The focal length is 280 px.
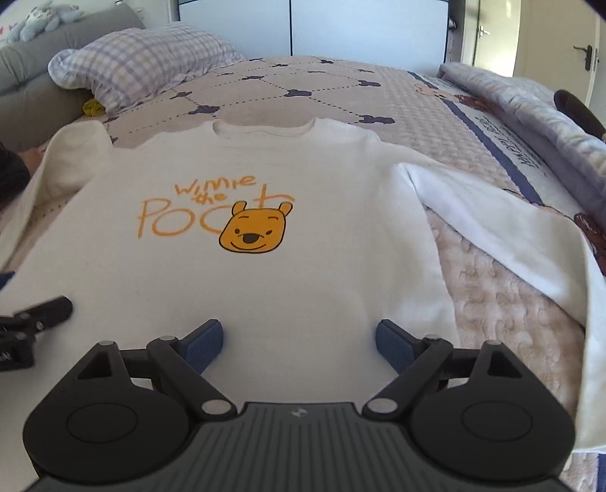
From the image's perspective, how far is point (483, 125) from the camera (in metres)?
0.439

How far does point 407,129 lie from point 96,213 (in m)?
0.417

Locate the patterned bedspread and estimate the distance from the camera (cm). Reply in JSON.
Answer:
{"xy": [303, 87], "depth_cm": 58.1}

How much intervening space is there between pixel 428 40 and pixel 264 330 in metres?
1.727

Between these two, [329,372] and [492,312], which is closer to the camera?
[329,372]

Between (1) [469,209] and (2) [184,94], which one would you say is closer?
(1) [469,209]

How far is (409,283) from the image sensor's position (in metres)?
0.161

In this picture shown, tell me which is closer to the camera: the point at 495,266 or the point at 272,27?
the point at 495,266

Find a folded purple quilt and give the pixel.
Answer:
[538, 113]

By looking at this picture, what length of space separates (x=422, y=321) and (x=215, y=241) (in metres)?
0.144

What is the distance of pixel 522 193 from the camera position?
0.246 meters

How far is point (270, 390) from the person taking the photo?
0.121 m

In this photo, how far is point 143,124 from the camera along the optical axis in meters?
0.446

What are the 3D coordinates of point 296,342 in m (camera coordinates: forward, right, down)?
(0.139, -0.001, 0.043)

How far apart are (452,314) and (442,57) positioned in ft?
5.565

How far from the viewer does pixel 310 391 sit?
12.0 centimetres

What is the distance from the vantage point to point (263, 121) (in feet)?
1.316

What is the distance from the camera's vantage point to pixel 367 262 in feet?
0.572

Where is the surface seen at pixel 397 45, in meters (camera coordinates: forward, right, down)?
(1.165, 0.548, -1.167)
